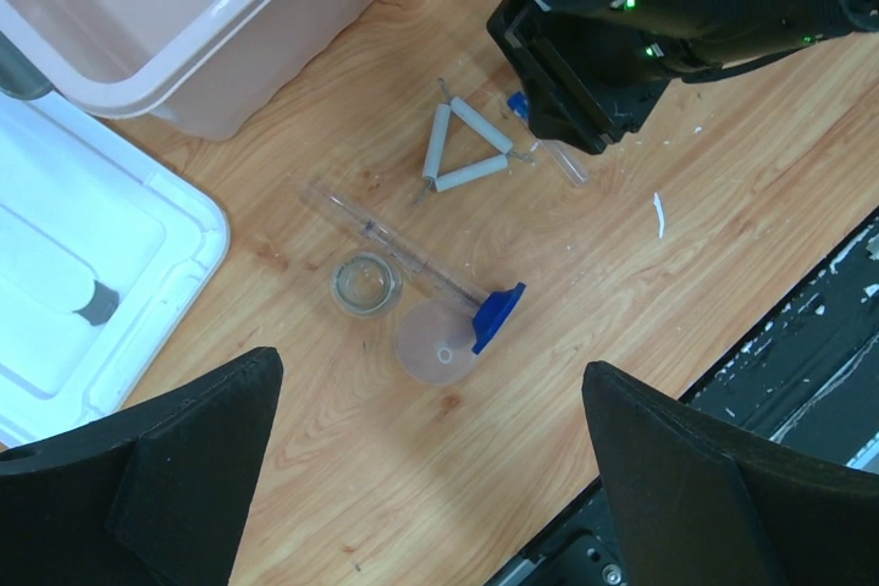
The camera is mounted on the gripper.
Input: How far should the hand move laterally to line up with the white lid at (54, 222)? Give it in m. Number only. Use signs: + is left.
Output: +0.274
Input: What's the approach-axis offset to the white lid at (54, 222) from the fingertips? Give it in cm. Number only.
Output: 19.5
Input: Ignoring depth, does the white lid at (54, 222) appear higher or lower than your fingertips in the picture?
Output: higher
